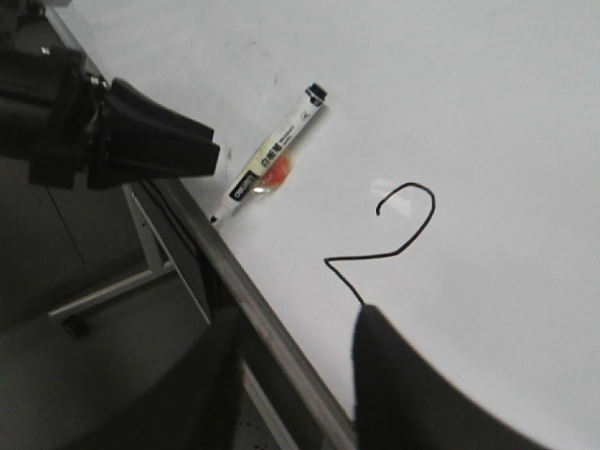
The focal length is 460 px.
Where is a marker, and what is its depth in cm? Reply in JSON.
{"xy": [311, 100], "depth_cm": 31.8}
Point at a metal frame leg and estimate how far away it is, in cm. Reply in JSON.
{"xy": [159, 267], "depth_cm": 134.4}
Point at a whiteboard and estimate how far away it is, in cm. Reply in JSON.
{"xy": [465, 98], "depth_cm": 27.4}
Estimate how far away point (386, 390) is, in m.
0.078
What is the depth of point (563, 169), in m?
0.235
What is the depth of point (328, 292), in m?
0.309
